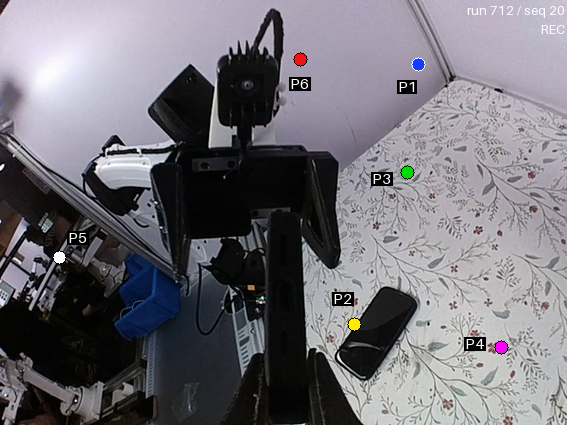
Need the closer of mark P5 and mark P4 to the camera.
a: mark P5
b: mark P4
b
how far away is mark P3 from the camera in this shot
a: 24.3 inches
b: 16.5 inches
a
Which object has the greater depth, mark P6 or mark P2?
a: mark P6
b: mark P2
a
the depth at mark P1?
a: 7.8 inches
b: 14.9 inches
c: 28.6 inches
c
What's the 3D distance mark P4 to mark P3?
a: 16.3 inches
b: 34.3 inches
a
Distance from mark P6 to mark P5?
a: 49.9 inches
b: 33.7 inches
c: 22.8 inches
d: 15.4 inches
b
